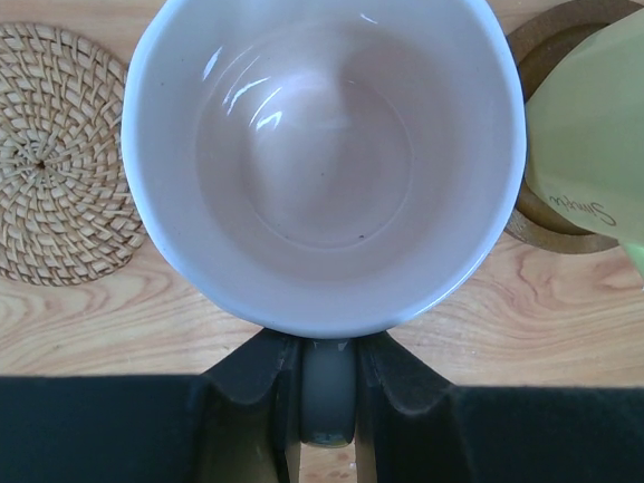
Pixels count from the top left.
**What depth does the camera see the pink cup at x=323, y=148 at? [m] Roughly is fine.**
0.14 meters

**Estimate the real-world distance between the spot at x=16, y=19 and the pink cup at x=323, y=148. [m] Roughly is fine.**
0.14 meters

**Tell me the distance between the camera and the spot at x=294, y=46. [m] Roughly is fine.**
0.12 meters

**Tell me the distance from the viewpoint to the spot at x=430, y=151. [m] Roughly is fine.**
0.13 meters

